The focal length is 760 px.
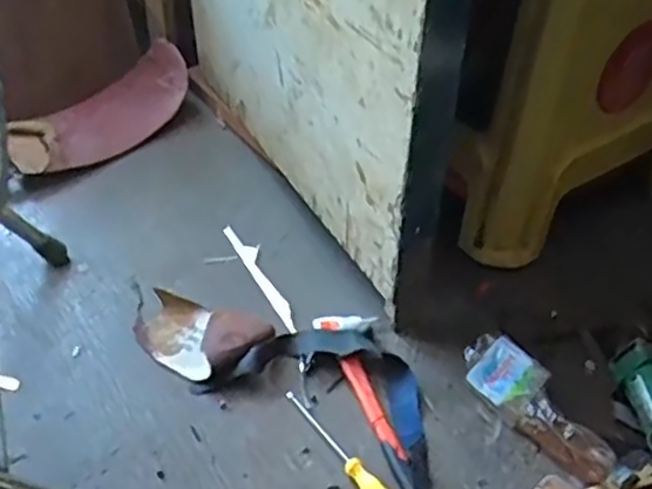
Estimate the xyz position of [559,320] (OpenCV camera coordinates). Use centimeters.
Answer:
(30.1, 9.8, 97.0)

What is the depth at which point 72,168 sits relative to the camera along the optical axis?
112.5 centimetres

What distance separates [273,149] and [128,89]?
28.4 centimetres

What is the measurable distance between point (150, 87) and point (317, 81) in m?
0.423

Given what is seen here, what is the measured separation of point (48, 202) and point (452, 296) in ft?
1.919

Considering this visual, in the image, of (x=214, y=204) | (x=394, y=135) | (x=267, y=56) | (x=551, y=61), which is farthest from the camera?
(x=214, y=204)

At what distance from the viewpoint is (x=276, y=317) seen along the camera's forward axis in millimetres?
958

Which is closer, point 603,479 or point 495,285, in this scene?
point 603,479

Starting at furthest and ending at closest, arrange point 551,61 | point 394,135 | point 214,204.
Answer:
1. point 214,204
2. point 551,61
3. point 394,135

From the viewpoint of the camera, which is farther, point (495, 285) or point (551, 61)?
point (495, 285)

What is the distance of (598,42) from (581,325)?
34.7 cm

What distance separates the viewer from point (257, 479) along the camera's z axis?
80.8 centimetres

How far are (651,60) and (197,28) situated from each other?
653 millimetres

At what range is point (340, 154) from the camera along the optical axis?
88.2 centimetres

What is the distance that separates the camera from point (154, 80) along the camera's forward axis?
119.8 centimetres

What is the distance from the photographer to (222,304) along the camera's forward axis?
3.221 feet

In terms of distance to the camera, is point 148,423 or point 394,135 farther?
point 148,423

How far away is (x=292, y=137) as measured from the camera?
99.1 cm

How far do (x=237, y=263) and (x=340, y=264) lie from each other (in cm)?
14.1

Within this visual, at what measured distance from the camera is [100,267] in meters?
1.010

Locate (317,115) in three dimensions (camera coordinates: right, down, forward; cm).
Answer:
(-1.0, -15.3, 90.0)

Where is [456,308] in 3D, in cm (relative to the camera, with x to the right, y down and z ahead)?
(17.4, 8.6, 100.5)

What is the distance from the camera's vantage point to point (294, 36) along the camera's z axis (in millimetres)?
877
